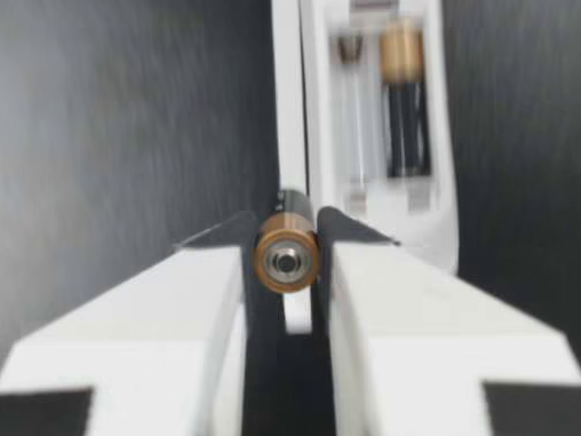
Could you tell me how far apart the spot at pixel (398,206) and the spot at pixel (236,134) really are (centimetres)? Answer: 6.5 cm
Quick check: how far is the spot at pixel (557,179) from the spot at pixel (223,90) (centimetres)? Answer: 11.9 cm
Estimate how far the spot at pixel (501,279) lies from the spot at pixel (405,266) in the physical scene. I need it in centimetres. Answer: 16.8 cm
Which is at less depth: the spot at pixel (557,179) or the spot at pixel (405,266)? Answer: the spot at pixel (405,266)
